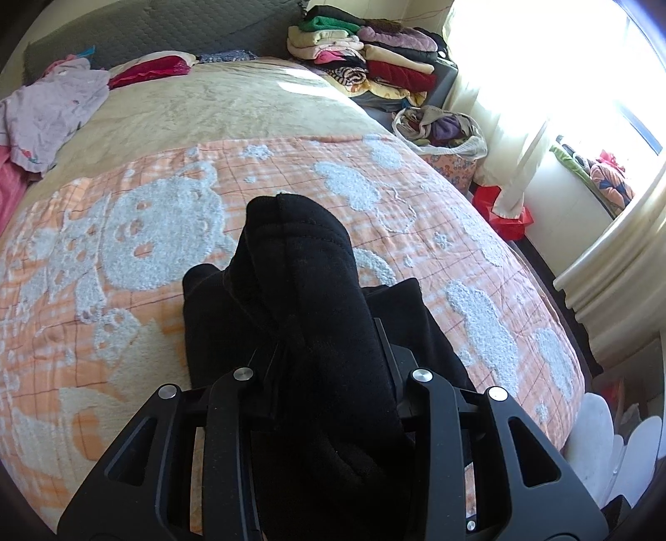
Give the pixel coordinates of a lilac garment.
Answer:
(54, 108)

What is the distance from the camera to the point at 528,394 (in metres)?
0.239

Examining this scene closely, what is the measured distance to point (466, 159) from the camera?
1.159 meters

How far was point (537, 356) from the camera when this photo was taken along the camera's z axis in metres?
0.282

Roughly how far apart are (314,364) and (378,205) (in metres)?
0.350

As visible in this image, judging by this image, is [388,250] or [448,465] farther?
[388,250]

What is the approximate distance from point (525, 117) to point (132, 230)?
66.19 inches

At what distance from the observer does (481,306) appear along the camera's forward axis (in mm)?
310

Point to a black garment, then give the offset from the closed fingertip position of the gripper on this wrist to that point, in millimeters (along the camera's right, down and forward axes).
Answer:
(291, 249), offset (-17, -42, -25)

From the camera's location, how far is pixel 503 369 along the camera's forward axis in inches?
9.97

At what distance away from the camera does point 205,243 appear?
0.278 metres

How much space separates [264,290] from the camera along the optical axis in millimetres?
105

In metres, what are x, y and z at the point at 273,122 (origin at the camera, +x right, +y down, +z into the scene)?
(-0.139, -0.341, 0.532)

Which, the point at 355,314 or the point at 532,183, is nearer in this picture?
the point at 355,314

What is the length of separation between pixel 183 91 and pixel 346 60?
0.925m

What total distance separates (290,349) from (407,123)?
1.491 m

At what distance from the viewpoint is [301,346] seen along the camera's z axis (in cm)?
8.8

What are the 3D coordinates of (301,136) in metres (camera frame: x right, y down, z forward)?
(-0.066, -0.279, 0.504)

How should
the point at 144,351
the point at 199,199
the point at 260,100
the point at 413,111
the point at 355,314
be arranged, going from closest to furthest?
the point at 355,314 < the point at 144,351 < the point at 199,199 < the point at 260,100 < the point at 413,111
